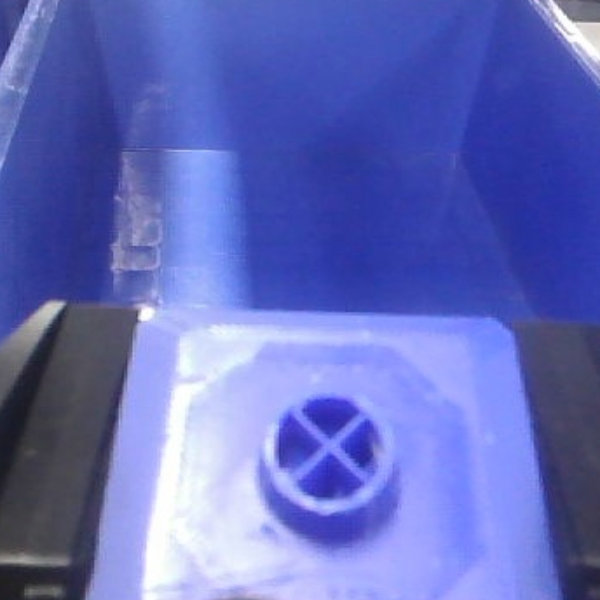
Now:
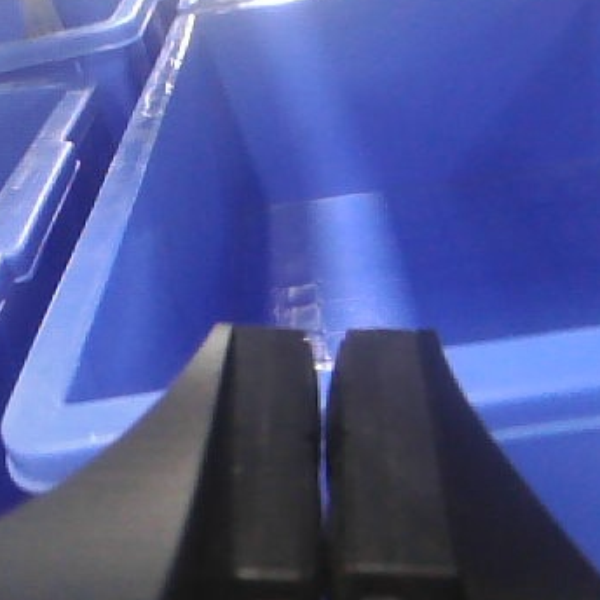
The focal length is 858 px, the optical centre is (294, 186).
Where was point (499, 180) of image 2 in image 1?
[349, 161]
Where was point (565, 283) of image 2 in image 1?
[389, 283]
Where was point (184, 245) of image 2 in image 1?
[33, 226]
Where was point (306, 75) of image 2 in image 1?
[181, 30]
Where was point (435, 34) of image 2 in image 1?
[314, 14]
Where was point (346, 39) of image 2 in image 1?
[227, 2]
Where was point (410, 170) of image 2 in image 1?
[268, 137]
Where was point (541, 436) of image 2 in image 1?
hidden
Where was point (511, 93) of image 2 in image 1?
[376, 82]
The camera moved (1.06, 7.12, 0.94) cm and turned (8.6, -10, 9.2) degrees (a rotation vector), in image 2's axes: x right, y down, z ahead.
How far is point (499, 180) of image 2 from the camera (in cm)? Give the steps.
Match in image 1: (349, 161)
Lens distortion: small
Corrected for the turn = (349, 161) rotated by (-8.6, 10, -9.2) degrees = (509, 270)
Disparity in y = 270 - 180 = 90 px
Pixels from centre = 270 - 186 = 84 px
Depth = (focal length * move down - pixels from centre * move ahead) / disparity = (858 * 7.12 - 84 * 0.94) / 90 = (6108.96 - 78.96) / 90 = 6030 / 90 = 67.0 cm
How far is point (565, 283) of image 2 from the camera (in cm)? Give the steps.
Match in image 1: (389, 283)
Lens distortion: small
Corrected for the turn = (389, 283) rotated by (-8.6, 10, -9.2) degrees = (576, 392)
Disparity in y = 392 - 283 = 109 px
Pixels from centre = 392 - 186 = 206 px
Depth = (focal length * move down - pixels from centre * move ahead) / disparity = (858 * 7.12 - 206 * 0.94) / 109 = (6108.96 - 193.64) / 109 = 5915.32 / 109 = 54.3 cm
